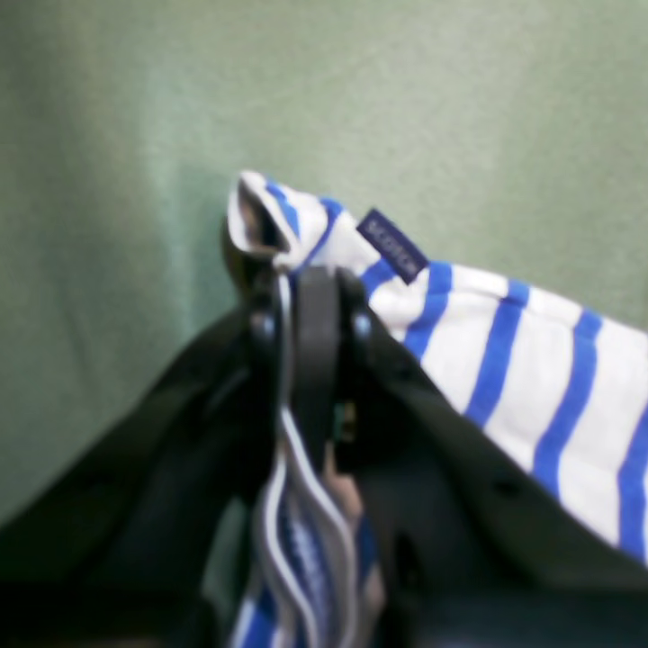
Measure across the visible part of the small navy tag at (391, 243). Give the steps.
True span ≈ 2.0 cm
Edge pixels: (365, 215), (418, 273)
Apparent span = √((418 − 365)² + (273 − 215)²) = 79 px
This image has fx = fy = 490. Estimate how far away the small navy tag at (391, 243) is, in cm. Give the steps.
Distance from the camera = focal length × true span ÷ apparent span = 490 × 2.0 ÷ 79 = 12.4 cm
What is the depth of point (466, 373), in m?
0.12
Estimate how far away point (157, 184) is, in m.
0.13
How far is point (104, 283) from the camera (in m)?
0.12
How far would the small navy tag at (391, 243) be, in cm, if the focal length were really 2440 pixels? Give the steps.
Distance from the camera = focal length × true span ÷ apparent span = 2440 × 2.0 ÷ 79 = 61.8 cm
